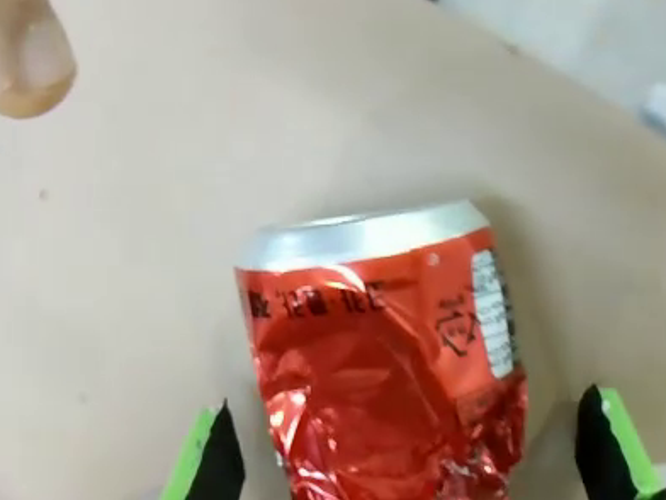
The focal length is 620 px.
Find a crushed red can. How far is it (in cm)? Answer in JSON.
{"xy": [379, 322], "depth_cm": 10.7}
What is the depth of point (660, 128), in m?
0.914
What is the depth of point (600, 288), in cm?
14.2
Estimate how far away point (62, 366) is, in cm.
16.9
